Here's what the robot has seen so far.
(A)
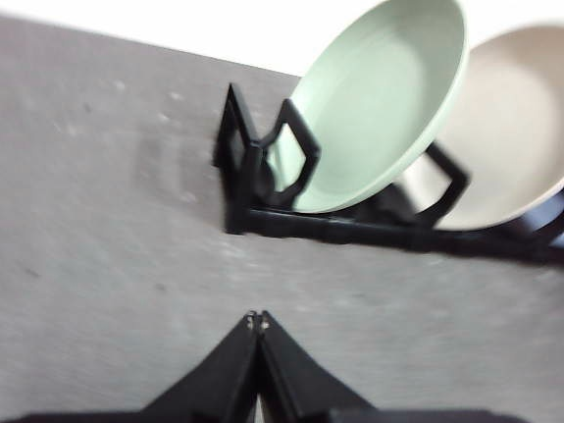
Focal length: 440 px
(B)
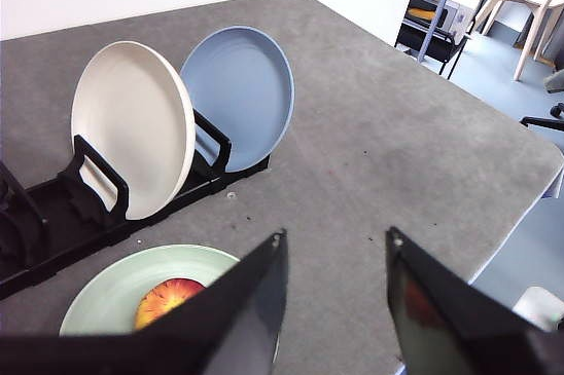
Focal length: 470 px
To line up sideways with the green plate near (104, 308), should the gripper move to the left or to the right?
left

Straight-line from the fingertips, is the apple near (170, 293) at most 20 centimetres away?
no

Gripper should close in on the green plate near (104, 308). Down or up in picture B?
down

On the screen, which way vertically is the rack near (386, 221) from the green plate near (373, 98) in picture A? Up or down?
down

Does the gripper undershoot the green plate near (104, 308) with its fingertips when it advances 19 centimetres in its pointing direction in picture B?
yes

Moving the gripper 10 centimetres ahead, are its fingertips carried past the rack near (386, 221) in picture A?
no

